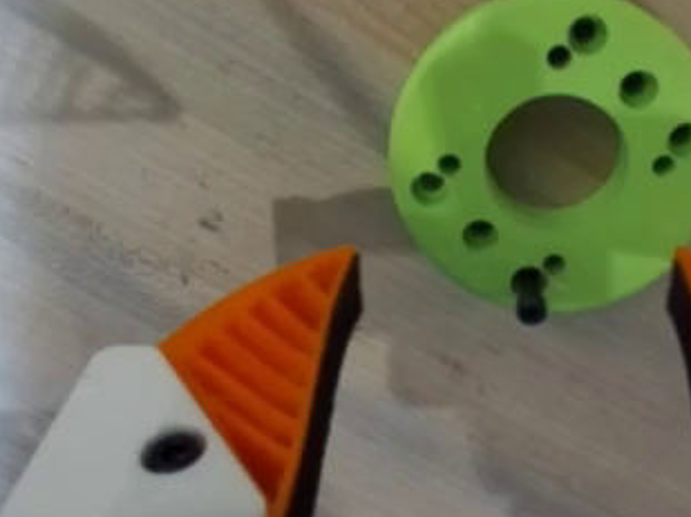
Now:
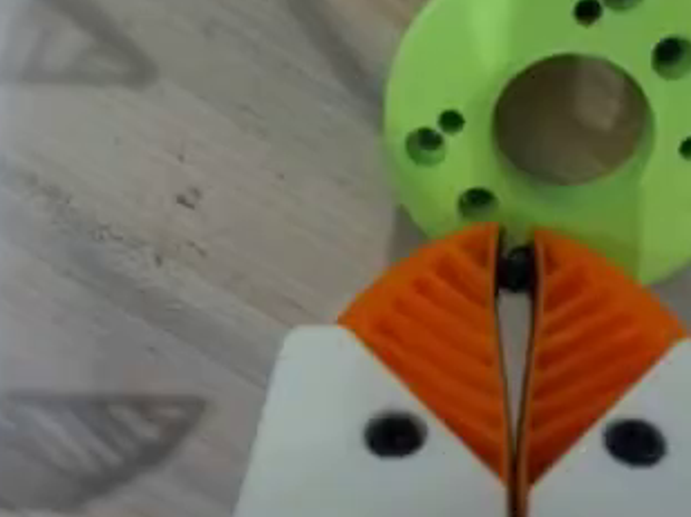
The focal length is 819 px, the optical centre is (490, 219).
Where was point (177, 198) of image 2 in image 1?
[200, 221]
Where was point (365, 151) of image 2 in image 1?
[374, 172]
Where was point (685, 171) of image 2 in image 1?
[659, 185]
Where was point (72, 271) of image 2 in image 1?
[103, 293]
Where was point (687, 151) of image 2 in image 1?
[659, 168]
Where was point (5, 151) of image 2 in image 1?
[39, 185]
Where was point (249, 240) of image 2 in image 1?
[267, 257]
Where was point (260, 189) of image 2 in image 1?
[277, 210]
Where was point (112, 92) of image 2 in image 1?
[138, 128]
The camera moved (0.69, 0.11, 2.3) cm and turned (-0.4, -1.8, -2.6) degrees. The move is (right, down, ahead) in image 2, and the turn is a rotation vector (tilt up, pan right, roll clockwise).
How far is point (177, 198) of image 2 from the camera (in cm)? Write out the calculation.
Match in image 1: (200, 221)
Lens distortion: small
Corrected for the turn = (200, 221) rotated by (0.4, 1.8, 2.6) degrees = (229, 203)
Shift in x = 229 − 177 = 52 px
Pixels from centre = 229 − 490 = -261 px
Depth = (focal length × move right − pixels from centre × move ahead) / shift = (819 × 0.69 − (-261) × 2.3) / 52 = (565.11 − (-600.3)) / 52 = 1165.41 / 52 = 22.4 cm
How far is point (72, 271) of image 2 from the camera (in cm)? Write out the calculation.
Match in image 1: (103, 293)
Lens distortion: small
Corrected for the turn = (103, 293) rotated by (0.4, 1.8, 2.6) degrees = (131, 269)
Shift in x = 131 − 72 = 59 px
Pixels from centre = 131 − 490 = -359 px
Depth = (focal length × move right − pixels from centre × move ahead) / shift = (819 × 0.69 − (-359) × 2.3) / 59 = (565.11 − (-825.7)) / 59 = 1390.81 / 59 = 23.6 cm
